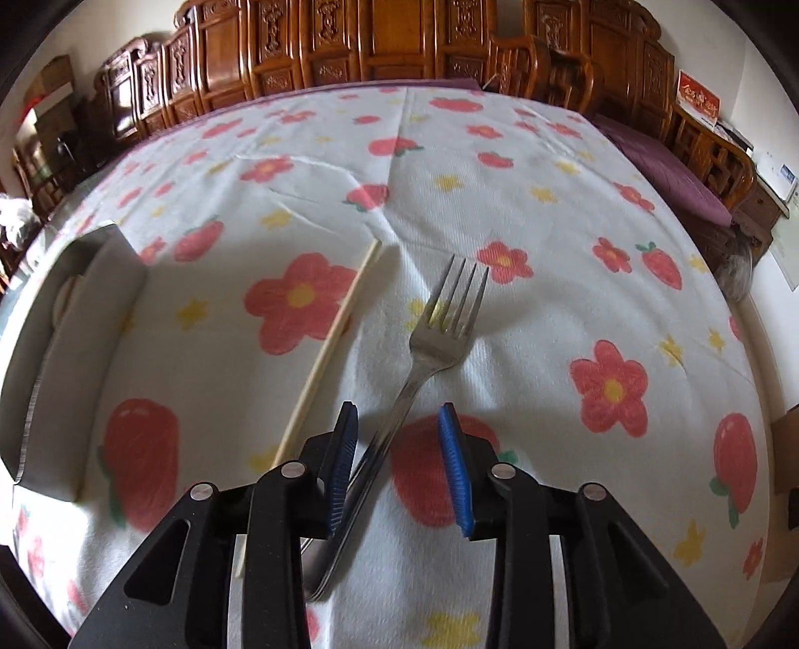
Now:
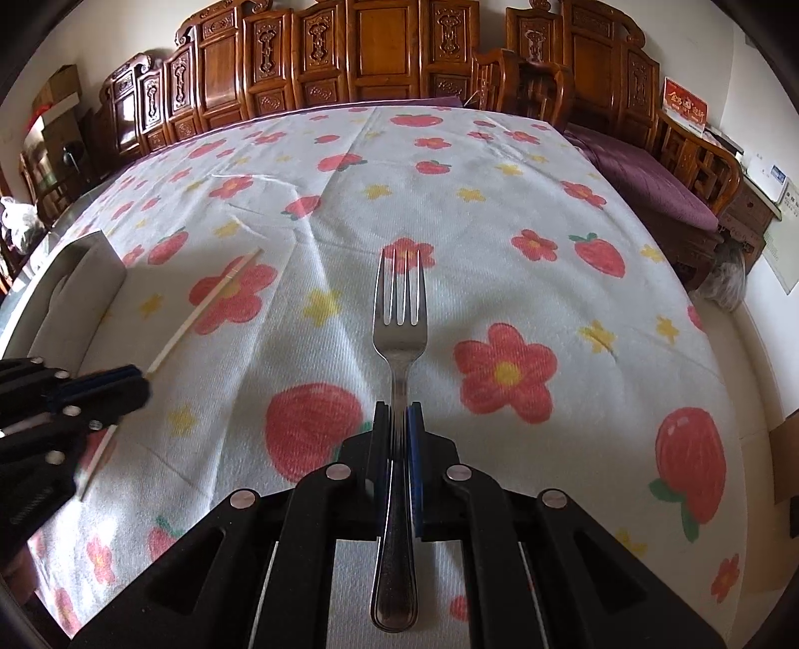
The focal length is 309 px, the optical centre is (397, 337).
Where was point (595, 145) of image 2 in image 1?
[616, 136]
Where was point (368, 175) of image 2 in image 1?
[432, 163]
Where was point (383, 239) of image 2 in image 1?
[474, 241]
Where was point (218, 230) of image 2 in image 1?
[264, 220]
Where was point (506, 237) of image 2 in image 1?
[586, 245]
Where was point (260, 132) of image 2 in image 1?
[283, 110]
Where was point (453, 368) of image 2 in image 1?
[572, 387]
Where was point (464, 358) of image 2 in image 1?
[579, 377]
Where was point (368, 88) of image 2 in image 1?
[381, 68]
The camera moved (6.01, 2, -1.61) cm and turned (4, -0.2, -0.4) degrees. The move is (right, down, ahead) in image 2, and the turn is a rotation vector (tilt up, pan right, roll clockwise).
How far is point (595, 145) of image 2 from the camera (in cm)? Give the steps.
In image 1: (616, 136)
Lens distortion: too large to triangulate
Depth: about 60.5 cm
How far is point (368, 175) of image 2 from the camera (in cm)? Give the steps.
In image 1: (432, 163)
Lens distortion: too large to triangulate
Depth: about 26.6 cm
